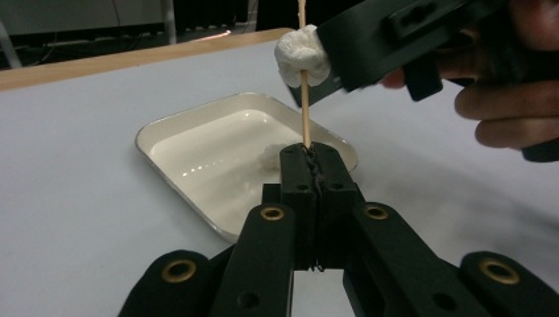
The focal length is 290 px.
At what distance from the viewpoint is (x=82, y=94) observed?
0.994 ft

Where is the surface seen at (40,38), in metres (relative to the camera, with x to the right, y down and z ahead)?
(-1.282, -0.642, 1.522)

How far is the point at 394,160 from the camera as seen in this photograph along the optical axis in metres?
0.291

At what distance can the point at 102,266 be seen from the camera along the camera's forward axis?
0.553ft

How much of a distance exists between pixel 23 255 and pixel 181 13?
2261 millimetres

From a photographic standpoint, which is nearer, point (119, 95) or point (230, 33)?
point (119, 95)

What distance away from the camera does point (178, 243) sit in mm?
187

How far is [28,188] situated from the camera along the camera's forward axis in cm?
20.4

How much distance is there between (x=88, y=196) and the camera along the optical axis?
20.5 cm

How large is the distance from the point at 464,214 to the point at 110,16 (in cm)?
176.7

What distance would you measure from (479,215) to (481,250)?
0.038 meters

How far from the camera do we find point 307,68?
142mm

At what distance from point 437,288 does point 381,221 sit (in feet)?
0.070

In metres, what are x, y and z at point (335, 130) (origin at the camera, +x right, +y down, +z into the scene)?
(0.062, -0.032, 0.318)

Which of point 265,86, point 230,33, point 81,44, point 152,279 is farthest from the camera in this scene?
point 230,33

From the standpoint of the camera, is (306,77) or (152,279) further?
(306,77)

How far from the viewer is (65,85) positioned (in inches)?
12.32

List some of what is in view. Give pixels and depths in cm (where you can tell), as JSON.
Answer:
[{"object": "white tray", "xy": [198, 124], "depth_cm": 28.3}, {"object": "wooden skewer", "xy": [303, 112]}, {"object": "marshmallow", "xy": [302, 56], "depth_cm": 13.9}]
